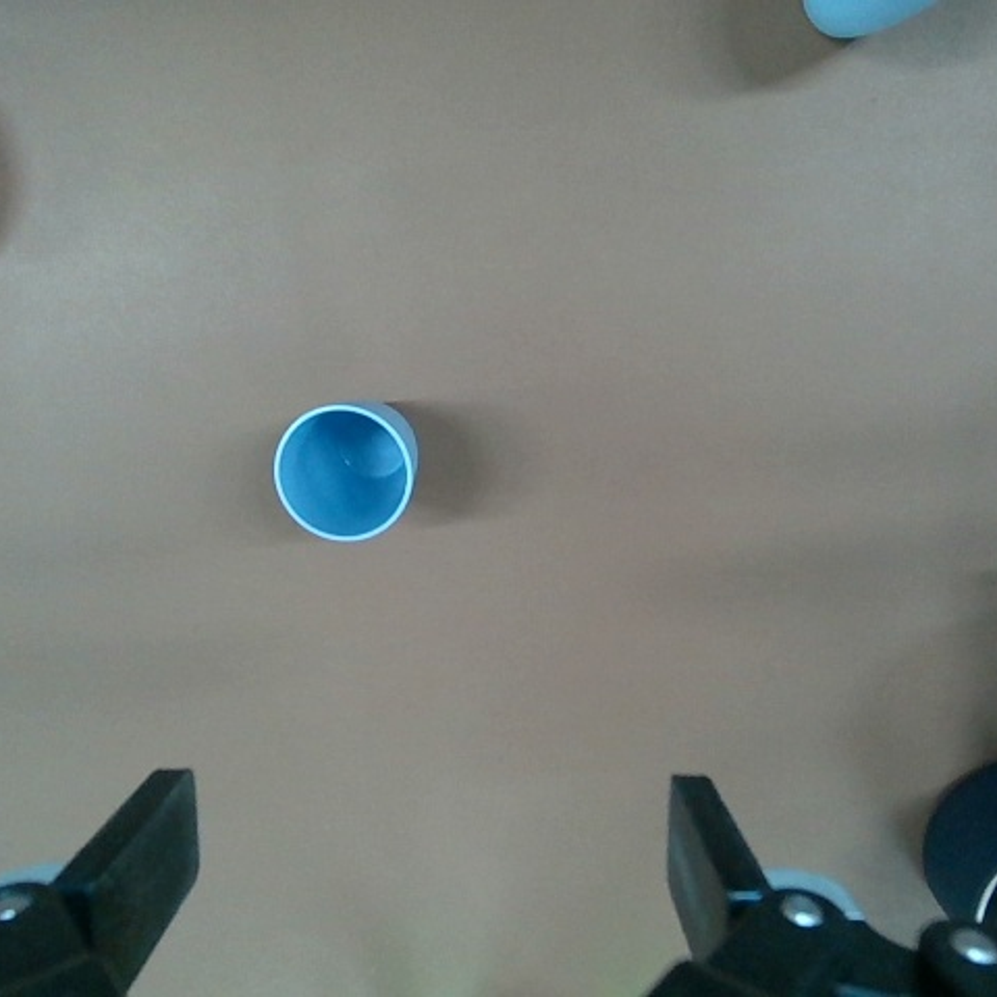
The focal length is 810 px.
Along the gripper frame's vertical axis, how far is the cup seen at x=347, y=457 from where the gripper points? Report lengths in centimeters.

up: 4.4 cm

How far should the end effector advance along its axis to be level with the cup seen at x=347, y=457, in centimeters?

40.4 cm

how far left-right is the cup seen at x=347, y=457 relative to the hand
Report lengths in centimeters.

left: 8.7 cm

